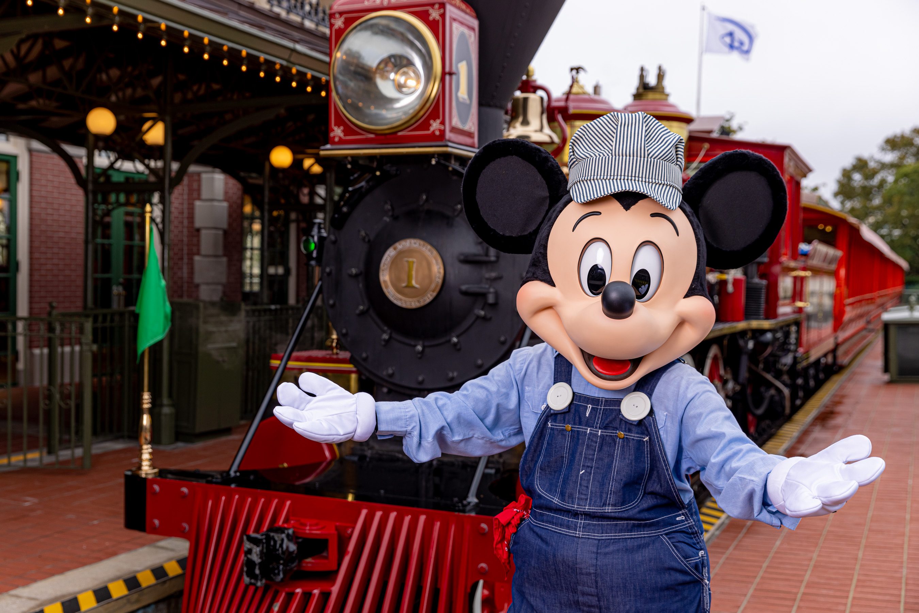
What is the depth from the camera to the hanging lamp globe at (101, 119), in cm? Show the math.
Edge pixels: (85, 121), (116, 121)
Physical span parallel to the image plane: about 24.0 cm
Apparent span = 116 - 85 = 31 px
Focal length: about 820 px
Depth = focal length * physical span / apparent span = 820 * 24.0 / 31 = 634.8 cm
